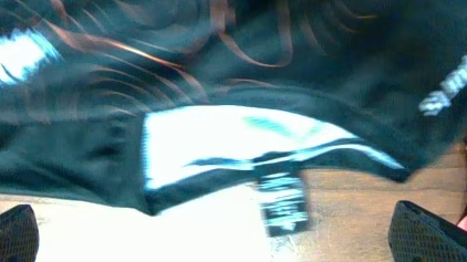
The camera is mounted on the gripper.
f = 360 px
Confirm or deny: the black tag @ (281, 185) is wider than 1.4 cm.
yes
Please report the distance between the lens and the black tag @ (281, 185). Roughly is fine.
Its depth is about 24 cm.
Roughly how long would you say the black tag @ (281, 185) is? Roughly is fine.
I'd put the black tag @ (281, 185) at 5 cm.
